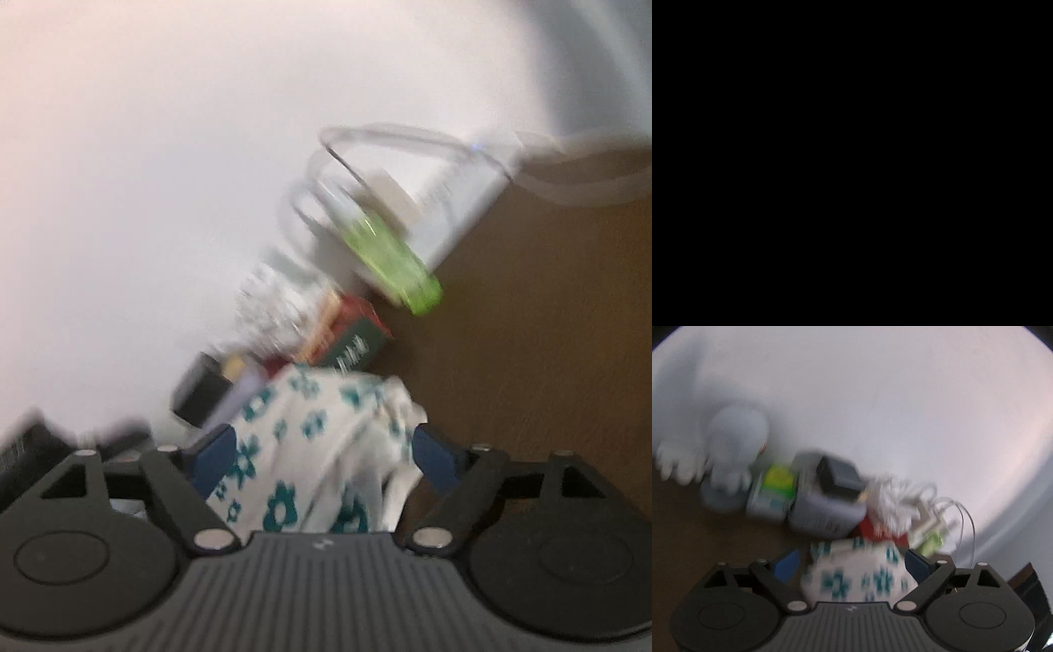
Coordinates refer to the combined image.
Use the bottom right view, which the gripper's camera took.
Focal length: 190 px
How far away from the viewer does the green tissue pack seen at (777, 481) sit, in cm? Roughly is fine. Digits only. 24
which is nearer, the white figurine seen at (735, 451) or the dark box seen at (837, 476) white figurine
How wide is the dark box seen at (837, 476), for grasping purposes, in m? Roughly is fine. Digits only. 0.08
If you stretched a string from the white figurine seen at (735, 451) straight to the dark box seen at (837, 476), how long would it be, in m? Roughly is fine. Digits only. 0.13
